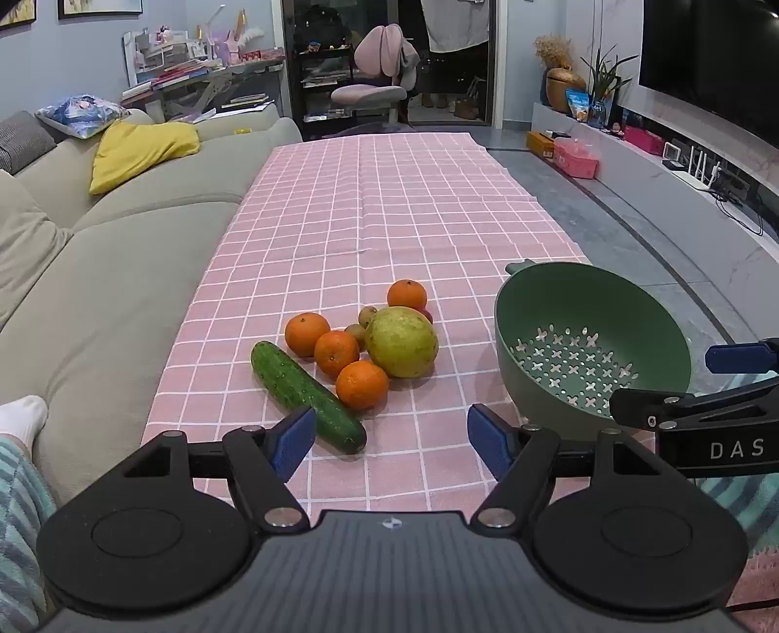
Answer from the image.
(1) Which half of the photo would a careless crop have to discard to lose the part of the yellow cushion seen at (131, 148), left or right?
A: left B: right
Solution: A
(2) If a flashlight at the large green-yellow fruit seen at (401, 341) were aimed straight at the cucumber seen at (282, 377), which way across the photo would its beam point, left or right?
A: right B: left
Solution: B
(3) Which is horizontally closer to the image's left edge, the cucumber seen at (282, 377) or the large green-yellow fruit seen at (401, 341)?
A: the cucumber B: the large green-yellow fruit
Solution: A
